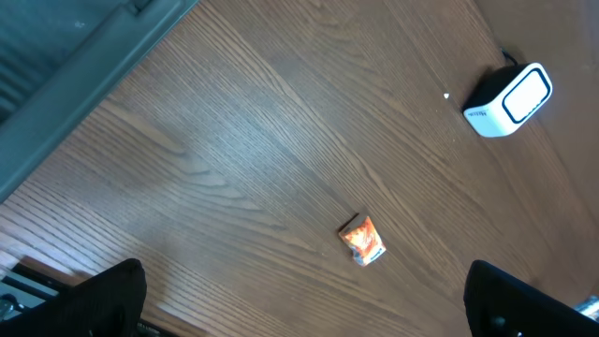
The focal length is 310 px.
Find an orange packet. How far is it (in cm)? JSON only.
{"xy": [362, 240], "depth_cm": 48.5}
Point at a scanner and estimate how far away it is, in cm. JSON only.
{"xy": [507, 100], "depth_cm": 53.0}
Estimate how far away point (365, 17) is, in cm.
46.8
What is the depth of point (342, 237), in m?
0.49
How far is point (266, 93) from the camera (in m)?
0.42
